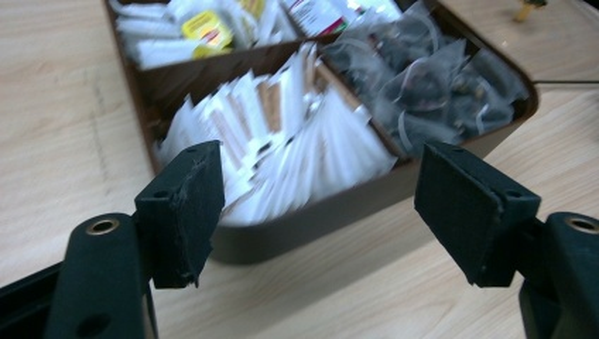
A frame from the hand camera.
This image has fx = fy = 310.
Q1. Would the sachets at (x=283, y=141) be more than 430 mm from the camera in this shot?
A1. nope

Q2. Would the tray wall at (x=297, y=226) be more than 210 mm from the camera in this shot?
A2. nope

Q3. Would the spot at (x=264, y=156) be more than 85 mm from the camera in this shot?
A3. yep

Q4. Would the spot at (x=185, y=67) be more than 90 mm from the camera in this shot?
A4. yep

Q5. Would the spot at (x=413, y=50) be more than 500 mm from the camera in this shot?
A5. nope

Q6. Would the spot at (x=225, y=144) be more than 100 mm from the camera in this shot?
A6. yep

